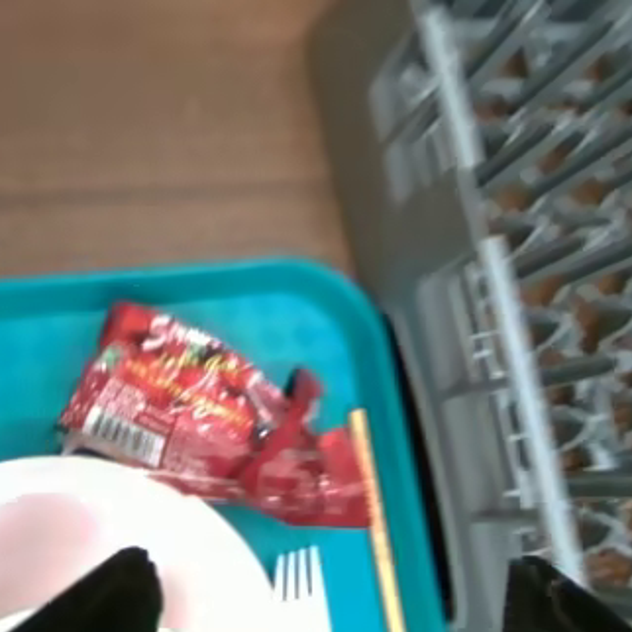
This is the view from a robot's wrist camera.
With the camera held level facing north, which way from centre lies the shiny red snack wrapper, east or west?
west
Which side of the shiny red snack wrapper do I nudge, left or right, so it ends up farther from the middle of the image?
right
